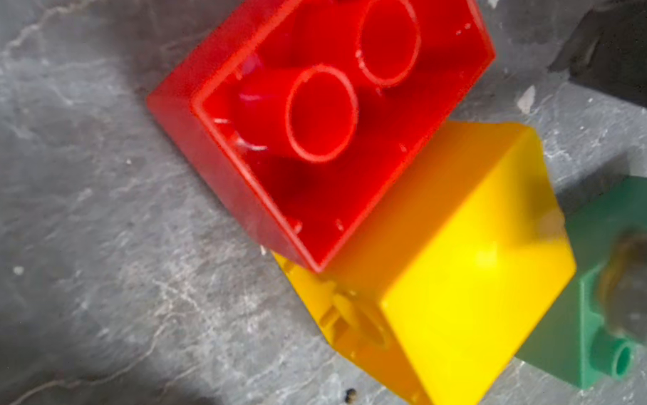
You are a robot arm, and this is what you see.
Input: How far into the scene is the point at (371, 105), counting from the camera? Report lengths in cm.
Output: approximately 8.5 centimeters
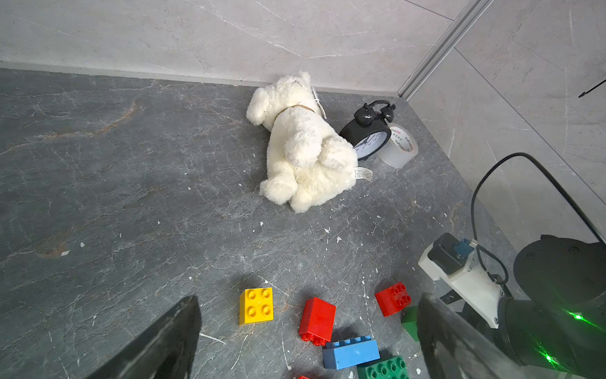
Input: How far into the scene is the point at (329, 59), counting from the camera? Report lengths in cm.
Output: approximately 58.0 centimeters
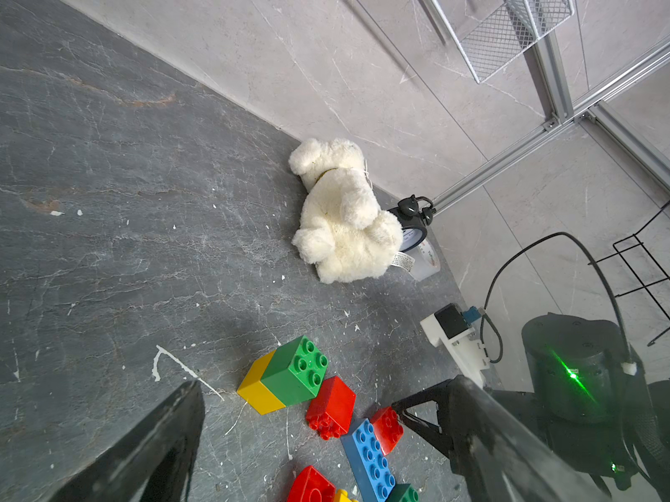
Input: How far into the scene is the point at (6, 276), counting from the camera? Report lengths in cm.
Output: approximately 18.1 centimeters
